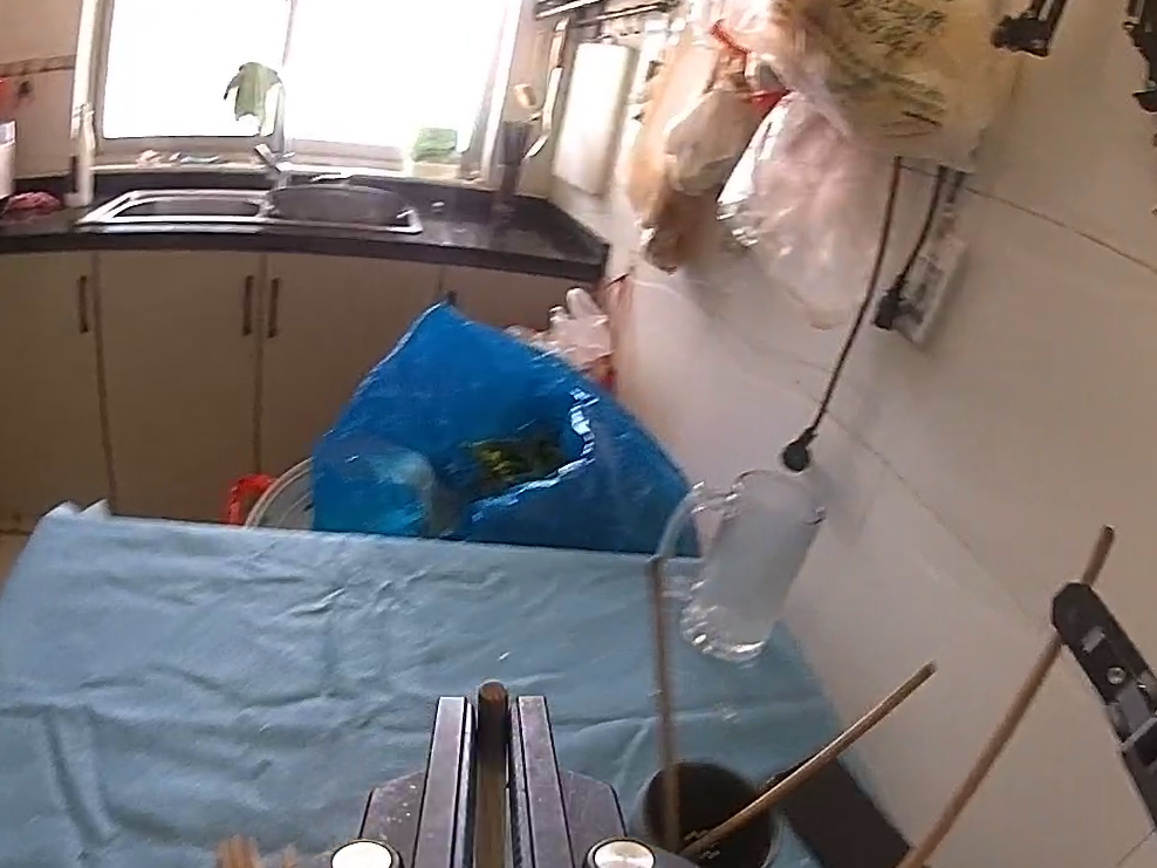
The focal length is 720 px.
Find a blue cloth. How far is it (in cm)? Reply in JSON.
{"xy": [163, 691], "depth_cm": 46.2}
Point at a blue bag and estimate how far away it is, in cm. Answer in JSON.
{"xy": [463, 395], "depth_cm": 88.6}
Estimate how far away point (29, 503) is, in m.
1.560
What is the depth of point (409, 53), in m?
1.658
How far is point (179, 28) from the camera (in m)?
1.503
